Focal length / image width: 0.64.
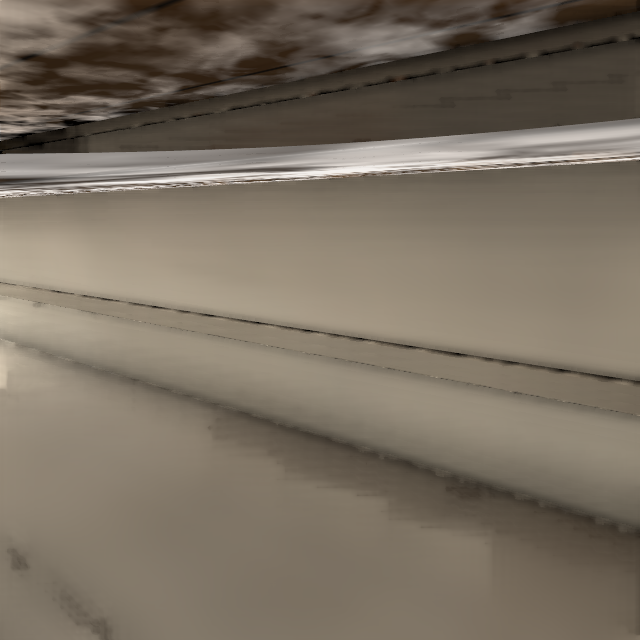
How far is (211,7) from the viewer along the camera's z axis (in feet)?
0.413

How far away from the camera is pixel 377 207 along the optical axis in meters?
0.222

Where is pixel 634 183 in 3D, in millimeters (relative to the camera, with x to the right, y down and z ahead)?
(124, -54, 165)

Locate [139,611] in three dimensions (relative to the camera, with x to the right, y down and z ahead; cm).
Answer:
(-7.6, 12.3, 17.7)

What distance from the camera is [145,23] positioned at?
0.444ft

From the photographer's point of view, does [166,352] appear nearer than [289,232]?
No

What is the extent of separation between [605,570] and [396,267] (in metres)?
0.168

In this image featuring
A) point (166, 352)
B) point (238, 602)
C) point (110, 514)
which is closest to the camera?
point (238, 602)

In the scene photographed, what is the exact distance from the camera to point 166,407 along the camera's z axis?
342mm

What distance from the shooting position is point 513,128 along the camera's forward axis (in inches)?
7.09

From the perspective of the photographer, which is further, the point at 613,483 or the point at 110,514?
the point at 110,514

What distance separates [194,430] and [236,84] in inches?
8.99

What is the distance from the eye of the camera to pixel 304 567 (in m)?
0.193

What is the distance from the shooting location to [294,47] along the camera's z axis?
0.548 ft

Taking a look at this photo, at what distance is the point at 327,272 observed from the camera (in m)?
0.250

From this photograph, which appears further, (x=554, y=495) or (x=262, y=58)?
(x=554, y=495)

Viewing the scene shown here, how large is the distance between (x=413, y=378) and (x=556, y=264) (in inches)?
3.75

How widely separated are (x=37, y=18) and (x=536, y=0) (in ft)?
0.511

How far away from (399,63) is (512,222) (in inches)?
3.55

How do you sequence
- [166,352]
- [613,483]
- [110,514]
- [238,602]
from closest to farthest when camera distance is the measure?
[238,602], [613,483], [110,514], [166,352]

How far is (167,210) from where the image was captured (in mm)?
305

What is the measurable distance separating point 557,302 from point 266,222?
0.551 feet

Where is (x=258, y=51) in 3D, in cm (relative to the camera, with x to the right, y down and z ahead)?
(-2.5, -10.9, 17.0)
